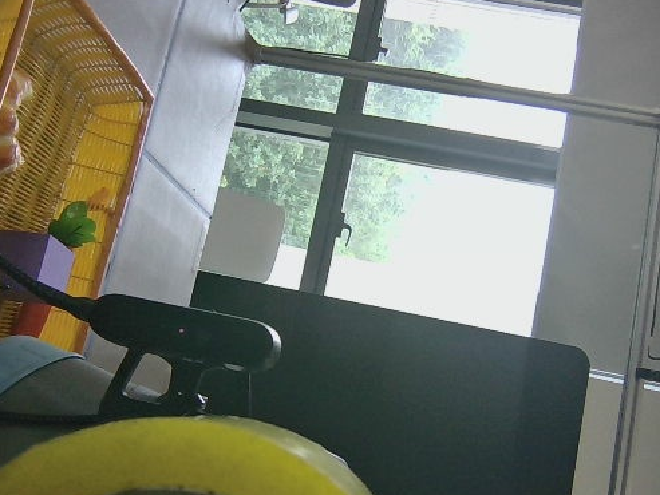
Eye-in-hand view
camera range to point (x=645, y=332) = 1.2 m
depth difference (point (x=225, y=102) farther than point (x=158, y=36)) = 0.4 m
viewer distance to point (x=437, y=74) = 1.3 m
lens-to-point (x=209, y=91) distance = 1.2 m
